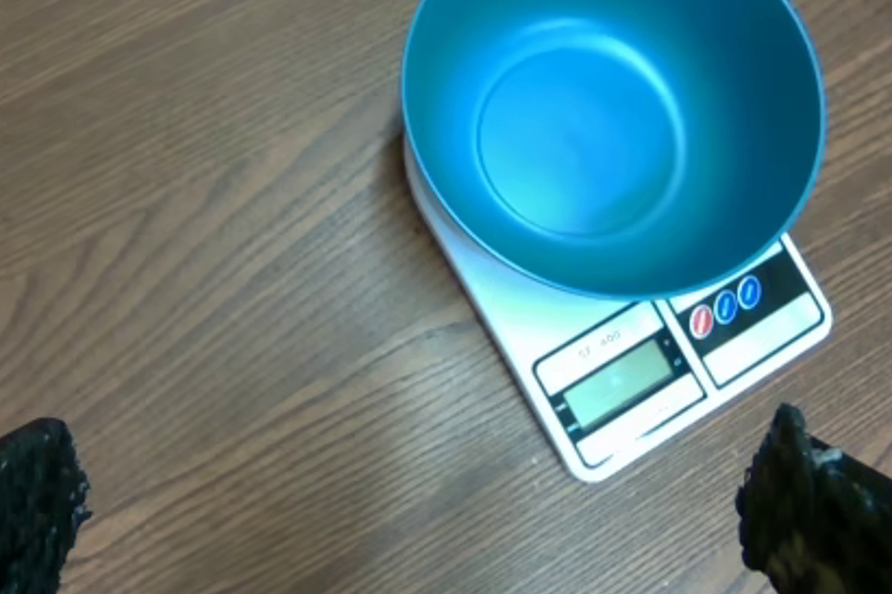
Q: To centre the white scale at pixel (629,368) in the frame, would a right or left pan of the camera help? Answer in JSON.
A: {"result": "right"}
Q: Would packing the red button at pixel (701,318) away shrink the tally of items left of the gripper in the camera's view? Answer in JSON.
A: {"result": "no"}
